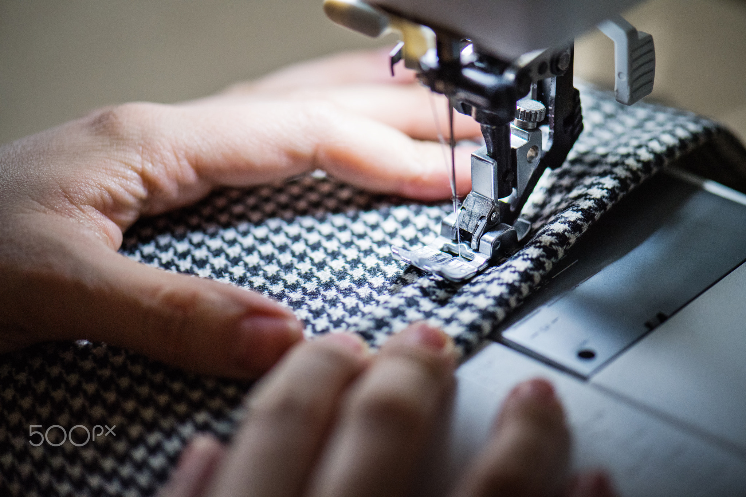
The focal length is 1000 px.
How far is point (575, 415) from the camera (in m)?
0.188
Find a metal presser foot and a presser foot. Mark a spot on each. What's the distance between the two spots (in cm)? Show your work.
Metal presser foot: pixel (486, 202), depth ≈ 21.7 cm
Presser foot: pixel (462, 253), depth ≈ 22.1 cm
Offset in the image plane ≈ 1.2 cm
Depth offset = 22.1 - 21.7 = 0.4 cm
Distance = sqrt(offset in the image plane^2 + depth offset^2) = sqrt(1.2^2 + 0.4^2) = 1.3 cm
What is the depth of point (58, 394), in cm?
20.7
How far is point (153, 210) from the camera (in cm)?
24.5
